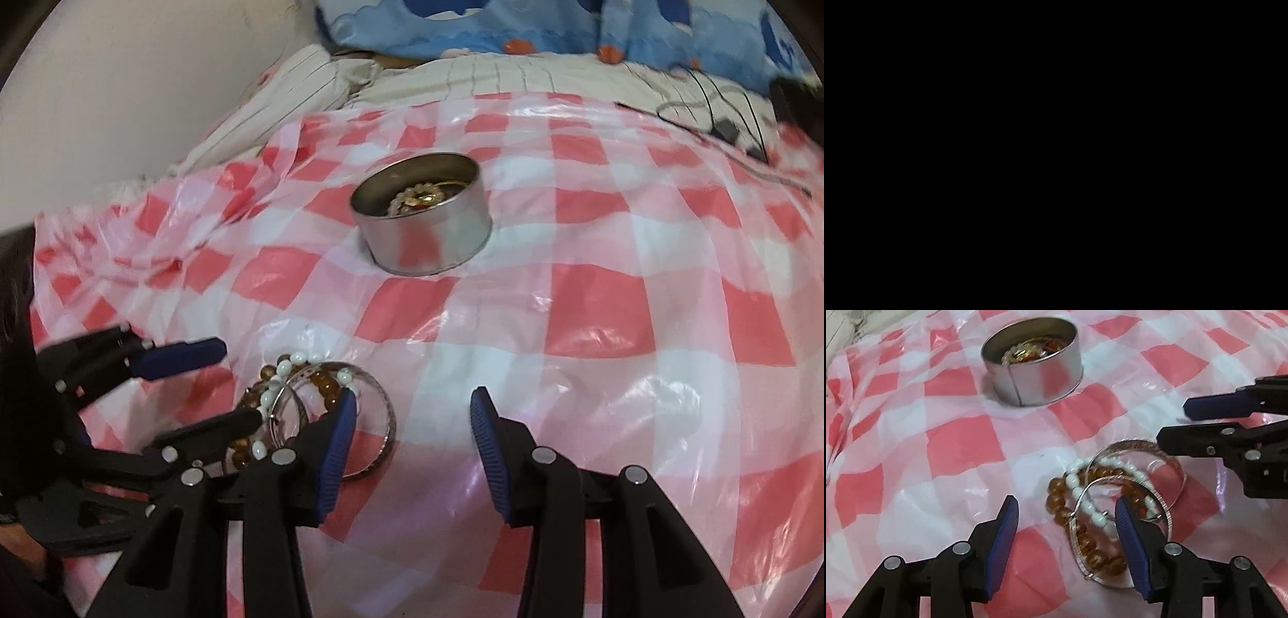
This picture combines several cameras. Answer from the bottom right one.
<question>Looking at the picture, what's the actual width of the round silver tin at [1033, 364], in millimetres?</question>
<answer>Approximately 88 millimetres</answer>
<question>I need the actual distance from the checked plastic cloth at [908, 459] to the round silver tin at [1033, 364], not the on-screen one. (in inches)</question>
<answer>Approximately 5.0 inches</answer>
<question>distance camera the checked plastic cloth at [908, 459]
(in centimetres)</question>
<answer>Approximately 15.8 centimetres</answer>
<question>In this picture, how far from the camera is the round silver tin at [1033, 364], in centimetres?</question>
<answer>Approximately 19.7 centimetres</answer>
